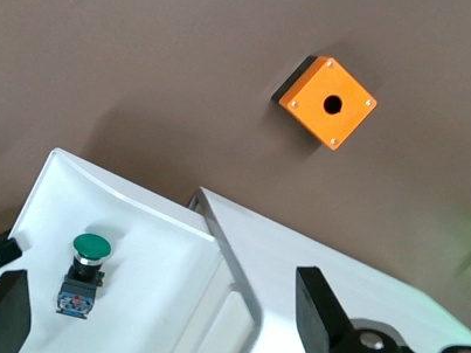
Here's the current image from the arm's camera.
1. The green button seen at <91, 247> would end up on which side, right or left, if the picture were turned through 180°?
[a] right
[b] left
a
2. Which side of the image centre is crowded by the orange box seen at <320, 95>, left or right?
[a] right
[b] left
a
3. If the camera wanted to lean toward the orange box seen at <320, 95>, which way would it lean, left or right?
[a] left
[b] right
b
